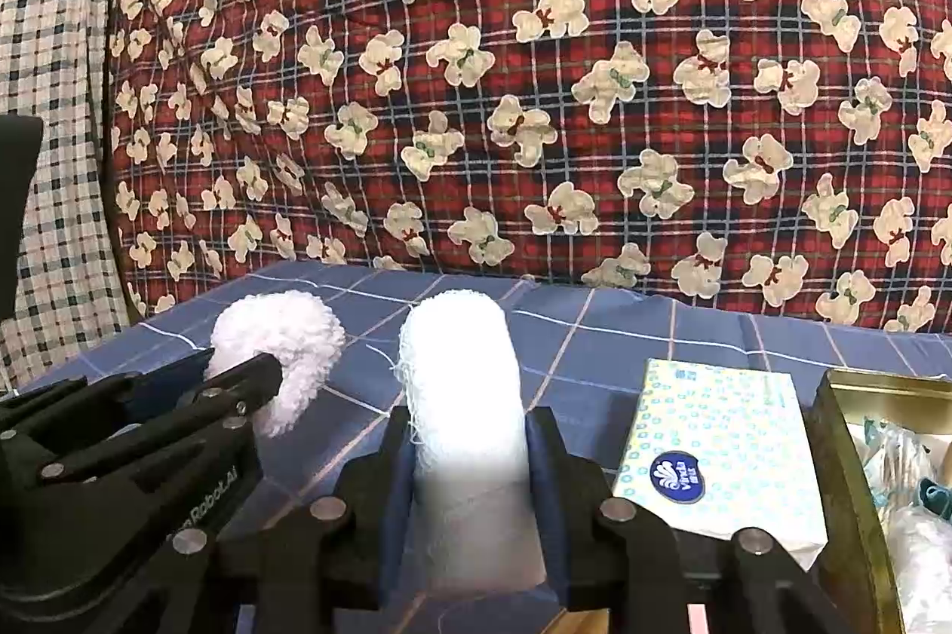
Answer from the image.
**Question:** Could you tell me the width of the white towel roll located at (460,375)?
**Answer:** 1.0 in, roughly.

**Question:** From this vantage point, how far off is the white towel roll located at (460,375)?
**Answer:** 4.5 in.

